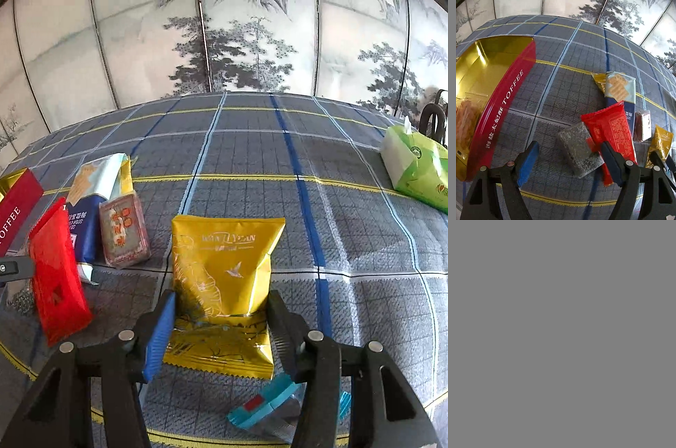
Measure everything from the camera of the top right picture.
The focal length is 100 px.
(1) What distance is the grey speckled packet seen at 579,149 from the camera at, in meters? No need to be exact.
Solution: 0.11
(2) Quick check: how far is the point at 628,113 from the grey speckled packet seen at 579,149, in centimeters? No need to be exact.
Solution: 9
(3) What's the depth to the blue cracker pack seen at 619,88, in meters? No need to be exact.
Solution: 0.14
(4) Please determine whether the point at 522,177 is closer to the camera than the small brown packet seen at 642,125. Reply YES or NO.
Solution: YES.
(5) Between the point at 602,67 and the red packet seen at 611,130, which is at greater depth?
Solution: point at 602,67
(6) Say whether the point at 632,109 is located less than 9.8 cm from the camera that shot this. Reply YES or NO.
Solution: NO.
